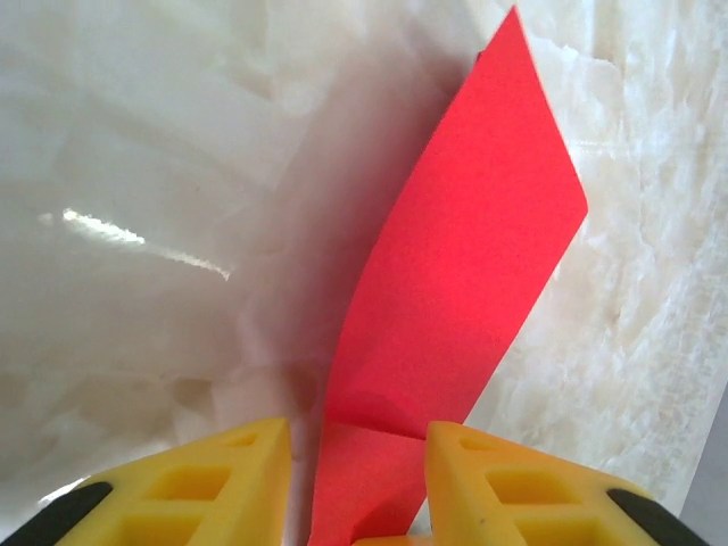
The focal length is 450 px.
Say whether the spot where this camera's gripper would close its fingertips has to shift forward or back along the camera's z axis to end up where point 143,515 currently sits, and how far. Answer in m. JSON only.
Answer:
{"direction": "back", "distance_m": 0.036}

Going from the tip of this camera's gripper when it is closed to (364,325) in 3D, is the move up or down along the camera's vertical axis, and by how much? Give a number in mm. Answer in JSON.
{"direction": "up", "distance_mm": 22}

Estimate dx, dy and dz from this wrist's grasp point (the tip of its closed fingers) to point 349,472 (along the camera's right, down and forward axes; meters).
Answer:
(-0.003, 0.021, 0.032)

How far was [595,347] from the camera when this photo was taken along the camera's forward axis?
23.9cm

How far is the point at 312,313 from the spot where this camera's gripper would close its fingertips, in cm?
3.5

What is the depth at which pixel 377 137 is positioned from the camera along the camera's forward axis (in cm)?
11.6

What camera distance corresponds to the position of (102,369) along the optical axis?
0.087 metres

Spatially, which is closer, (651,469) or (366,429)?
(366,429)

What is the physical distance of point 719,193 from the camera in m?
0.321

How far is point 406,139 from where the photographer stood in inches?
4.82

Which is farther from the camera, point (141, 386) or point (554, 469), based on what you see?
point (141, 386)

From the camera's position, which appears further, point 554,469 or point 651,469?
point 651,469

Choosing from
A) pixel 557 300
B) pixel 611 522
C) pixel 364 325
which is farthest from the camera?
pixel 557 300

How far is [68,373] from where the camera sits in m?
0.083

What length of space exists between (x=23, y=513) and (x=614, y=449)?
32.6 centimetres

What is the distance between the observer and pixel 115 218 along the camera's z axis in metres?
0.082

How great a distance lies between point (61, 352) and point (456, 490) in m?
0.073

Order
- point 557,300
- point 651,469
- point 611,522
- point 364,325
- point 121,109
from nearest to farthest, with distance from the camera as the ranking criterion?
point 611,522
point 121,109
point 364,325
point 557,300
point 651,469

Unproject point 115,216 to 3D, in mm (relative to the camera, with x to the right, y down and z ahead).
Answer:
(-45, -11, 82)

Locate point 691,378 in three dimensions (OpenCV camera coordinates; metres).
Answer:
(0.293, 0.089, 0.387)

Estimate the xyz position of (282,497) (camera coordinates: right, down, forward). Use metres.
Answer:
(-0.014, 0.043, 0.086)

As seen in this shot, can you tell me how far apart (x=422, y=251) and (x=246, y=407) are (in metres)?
0.058

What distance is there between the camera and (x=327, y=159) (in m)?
0.108

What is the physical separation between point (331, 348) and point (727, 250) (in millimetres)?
405

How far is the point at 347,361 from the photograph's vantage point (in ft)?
0.367

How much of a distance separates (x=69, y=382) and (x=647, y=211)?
10.78 inches

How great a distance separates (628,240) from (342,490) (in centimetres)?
20.1
